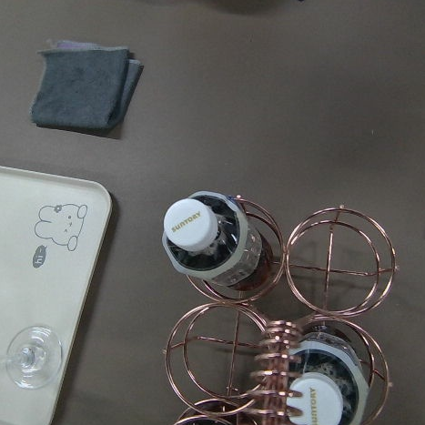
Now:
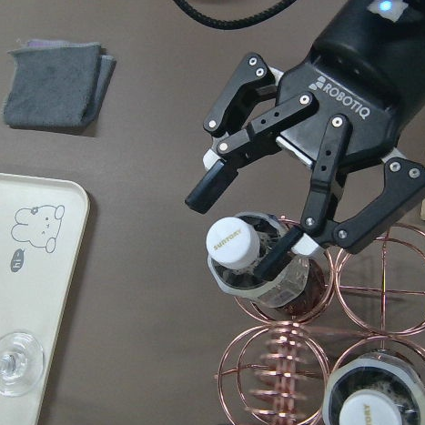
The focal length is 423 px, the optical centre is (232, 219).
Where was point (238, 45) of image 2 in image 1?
[264, 56]
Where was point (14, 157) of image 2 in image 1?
[39, 156]
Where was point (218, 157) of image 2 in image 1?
moved
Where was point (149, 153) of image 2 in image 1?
[172, 158]
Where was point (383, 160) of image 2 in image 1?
moved
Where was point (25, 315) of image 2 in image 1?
[45, 310]
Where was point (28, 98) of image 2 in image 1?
[56, 98]
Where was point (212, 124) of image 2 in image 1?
moved
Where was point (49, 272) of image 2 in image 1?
[70, 270]
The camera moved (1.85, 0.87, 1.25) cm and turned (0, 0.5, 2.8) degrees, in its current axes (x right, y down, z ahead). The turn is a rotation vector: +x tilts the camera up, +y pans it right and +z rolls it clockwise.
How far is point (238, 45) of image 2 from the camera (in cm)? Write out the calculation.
Match in image 1: (264, 56)
Lens distortion: small
Corrected for the turn = (264, 56) rotated by (0, -0.5, -2.8) degrees = (252, 55)
Disparity in x = 252 - 238 = 14 px
Pixels from centre = 252 - 232 = 20 px
Depth = (focal length * move right - pixels from centre * move ahead) / disparity = (423 * 1.85 - 20 * 1.25) / 14 = (782.55 - 25) / 14 = 757.55 / 14 = 54.1 cm
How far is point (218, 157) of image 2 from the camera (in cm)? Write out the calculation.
Match in image 1: it moved, so can't triangulate
Depth ~ 26.0 cm
